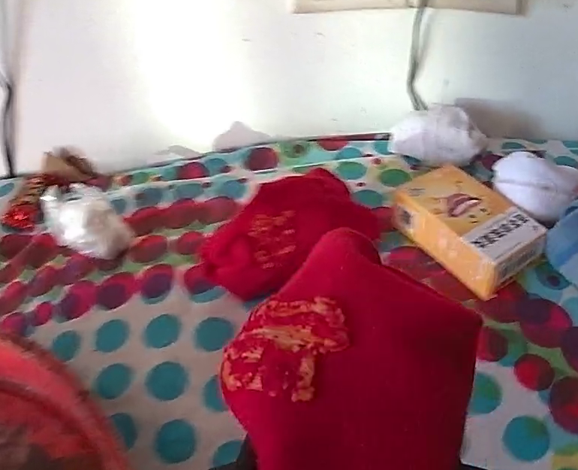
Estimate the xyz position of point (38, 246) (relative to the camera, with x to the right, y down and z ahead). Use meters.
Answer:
(-0.206, 0.002, 0.339)

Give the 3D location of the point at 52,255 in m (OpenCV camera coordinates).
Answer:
(-0.189, 0.010, 0.334)

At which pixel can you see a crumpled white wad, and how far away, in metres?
(85, 225), 0.307 metres

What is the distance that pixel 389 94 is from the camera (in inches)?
14.42

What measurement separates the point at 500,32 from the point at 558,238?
7.41 inches

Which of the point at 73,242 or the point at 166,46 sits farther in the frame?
the point at 166,46

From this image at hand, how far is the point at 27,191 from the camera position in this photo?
0.386 metres

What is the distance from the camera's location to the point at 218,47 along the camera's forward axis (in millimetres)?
344

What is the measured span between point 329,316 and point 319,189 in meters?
0.180

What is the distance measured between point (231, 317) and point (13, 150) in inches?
12.12

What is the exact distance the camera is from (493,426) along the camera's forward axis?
19.2 cm

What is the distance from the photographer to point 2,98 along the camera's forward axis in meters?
0.360

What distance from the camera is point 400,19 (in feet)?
1.056

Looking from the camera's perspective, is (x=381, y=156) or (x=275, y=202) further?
(x=381, y=156)

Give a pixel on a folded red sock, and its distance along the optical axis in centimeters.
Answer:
[355, 387], 8.4 centimeters

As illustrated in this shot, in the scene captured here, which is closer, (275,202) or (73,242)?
(275,202)

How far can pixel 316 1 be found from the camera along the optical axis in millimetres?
312

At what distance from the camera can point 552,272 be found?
0.257 meters

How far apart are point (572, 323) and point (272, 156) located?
262 mm
